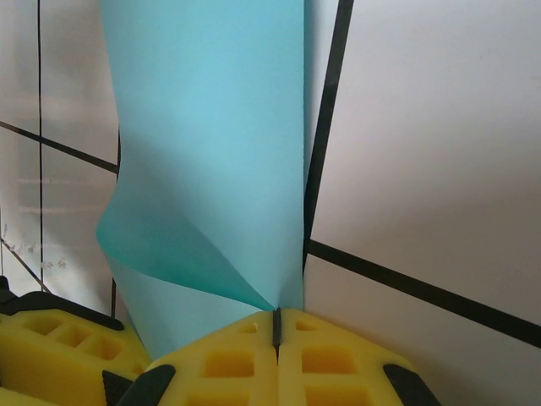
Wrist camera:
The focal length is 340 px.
**Depth-wise, the spot at pixel 402,219 or the spot at pixel 99,195: which comes first? Tell me briefly.**
The spot at pixel 402,219 is closest.

**Looking at this photo, is the spot at pixel 66,64 or the spot at pixel 384,219 farther from where the picture was taken? Tell me briefly.**
That would be the spot at pixel 66,64.

**What's the depth to the spot at pixel 532,320? Give it in millimetres. No need to be exact. Tell me briefly.**
Its depth is about 60 millimeters.

**how far behind the spot at pixel 437,22, depth-wise, is the spot at pixel 110,222? Give it in millimetres. No need to be exact. Tell me briefly.**
Depth difference is 93 millimeters.

**how far apart the spot at pixel 110,222 and the spot at pixel 99,195
Give it in millimetres. No need to be exact. Tell me briefly.**
About 16 millimeters, straight-line.

